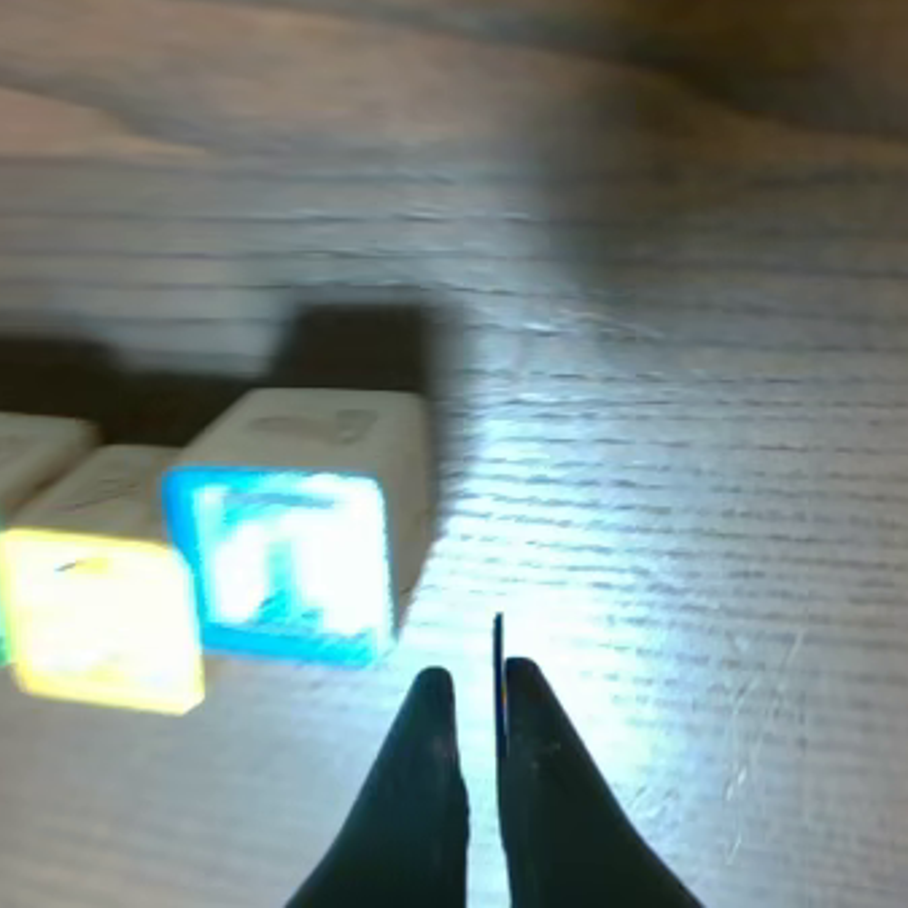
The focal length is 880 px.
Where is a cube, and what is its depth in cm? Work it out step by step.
Location: (95, 588)
Endpoints: (79, 466), (110, 704)
Apparent size = sqrt((110 - 79)^2 + (704 - 466)^2) = 240 px
Real size ≈ 3.8 cm
Depth = focal length * real size / apparent size = 880 * 3.8 / 240 = 13.9 cm
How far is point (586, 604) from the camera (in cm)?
14.9
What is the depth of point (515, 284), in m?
0.13
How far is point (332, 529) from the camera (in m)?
0.12
